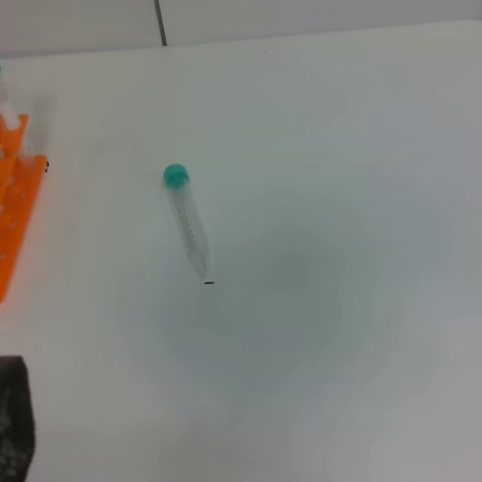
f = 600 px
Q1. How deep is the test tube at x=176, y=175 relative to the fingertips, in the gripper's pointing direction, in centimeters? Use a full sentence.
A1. Along where the gripper points, the separation between its tips and the test tube at x=176, y=175 is 42 cm.

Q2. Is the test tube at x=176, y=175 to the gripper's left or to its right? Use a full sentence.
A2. Aligning the TCP with the test tube at x=176, y=175 requires a shift to the left.

